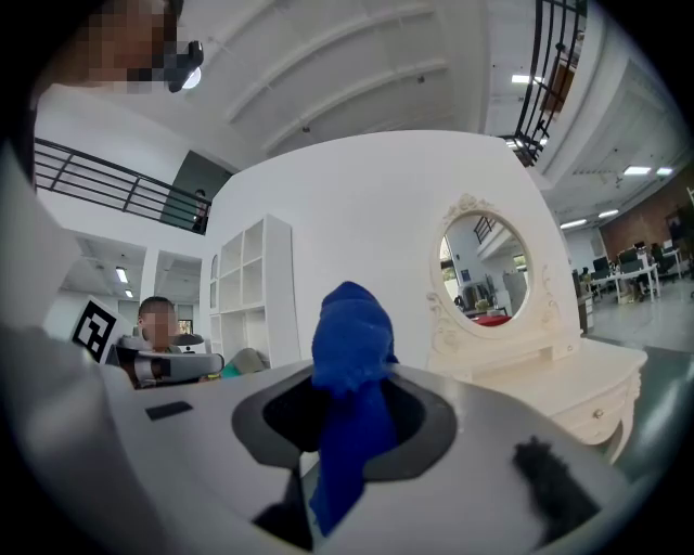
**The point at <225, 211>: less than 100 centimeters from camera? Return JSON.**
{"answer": false}

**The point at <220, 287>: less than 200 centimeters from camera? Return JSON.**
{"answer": true}

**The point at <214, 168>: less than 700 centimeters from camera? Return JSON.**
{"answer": true}

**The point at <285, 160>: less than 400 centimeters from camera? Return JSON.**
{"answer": true}

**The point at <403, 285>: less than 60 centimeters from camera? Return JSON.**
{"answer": false}

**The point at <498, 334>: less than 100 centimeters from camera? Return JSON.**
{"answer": true}

